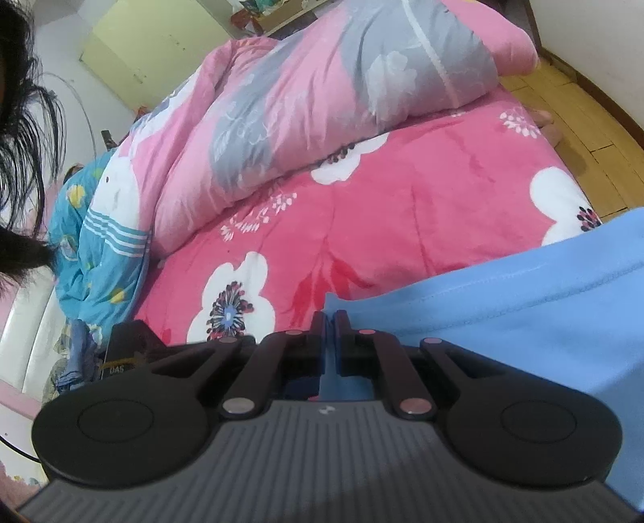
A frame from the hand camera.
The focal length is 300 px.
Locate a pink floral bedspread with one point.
(403, 209)
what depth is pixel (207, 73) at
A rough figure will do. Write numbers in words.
six hundred ninety-three millimetres
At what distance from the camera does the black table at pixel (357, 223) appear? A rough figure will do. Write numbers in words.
black table not found
